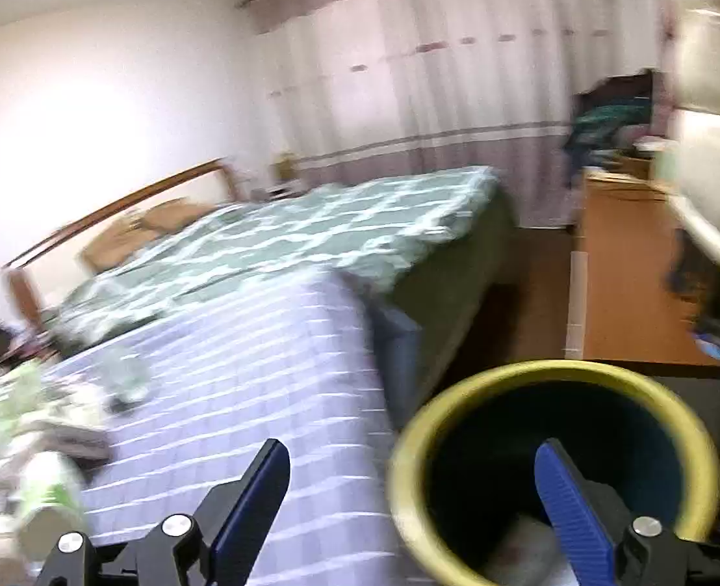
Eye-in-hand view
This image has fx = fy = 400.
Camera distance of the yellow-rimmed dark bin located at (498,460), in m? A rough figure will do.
About 0.34 m
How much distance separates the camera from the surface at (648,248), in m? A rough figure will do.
About 0.78 m
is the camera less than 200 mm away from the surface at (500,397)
No
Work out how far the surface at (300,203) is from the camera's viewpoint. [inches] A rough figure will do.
About 90 in
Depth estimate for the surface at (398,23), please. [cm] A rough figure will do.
About 253 cm
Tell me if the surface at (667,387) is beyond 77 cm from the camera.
No
